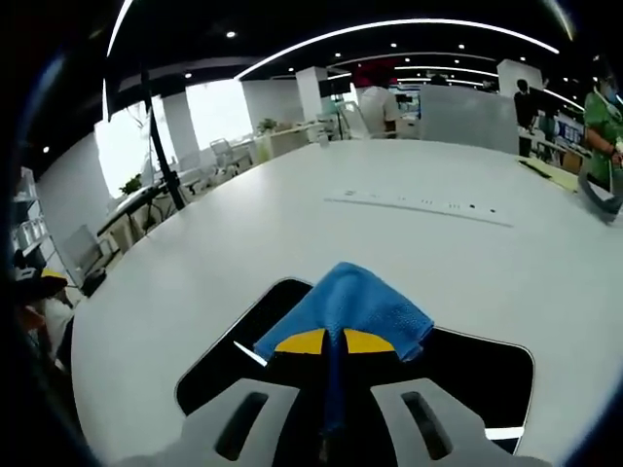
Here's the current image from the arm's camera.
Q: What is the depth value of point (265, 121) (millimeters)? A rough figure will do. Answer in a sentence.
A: The z-distance from the camera to point (265, 121) is 3458 millimetres.
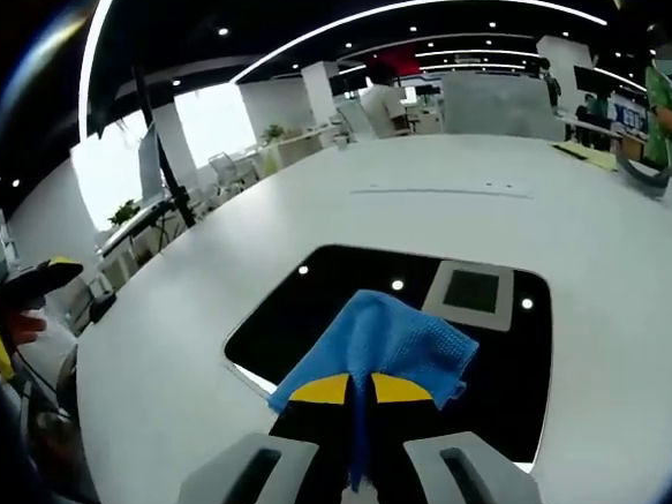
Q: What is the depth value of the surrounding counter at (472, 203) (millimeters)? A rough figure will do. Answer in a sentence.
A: The z-distance from the camera to the surrounding counter at (472, 203) is 279 millimetres.
